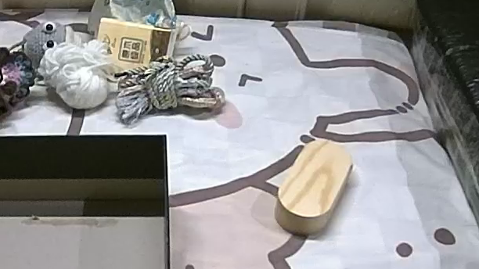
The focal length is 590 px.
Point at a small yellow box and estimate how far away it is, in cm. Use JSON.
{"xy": [128, 41], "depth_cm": 54.3}
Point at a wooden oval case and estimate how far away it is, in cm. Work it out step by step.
Pixel: (313, 188)
Edges: (285, 173), (339, 200)
Apparent span = √((339 - 285)² + (200 - 173)²) = 60 px
True span ≈ 4.8 cm
Depth = focal length · true span / apparent span = 590 · 4.8 / 60 = 47.2 cm
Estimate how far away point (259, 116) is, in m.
0.54
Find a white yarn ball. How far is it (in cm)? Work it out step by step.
Pixel: (73, 73)
Edges: (56, 45), (108, 97)
Apparent span = √((108 - 56)² + (97 - 45)²) = 74 px
True span ≈ 6.8 cm
Depth = focal length · true span / apparent span = 590 · 6.8 / 74 = 54.2 cm
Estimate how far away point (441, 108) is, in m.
0.53
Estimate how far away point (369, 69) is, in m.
0.60
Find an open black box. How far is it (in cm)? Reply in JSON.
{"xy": [27, 147], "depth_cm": 41.1}
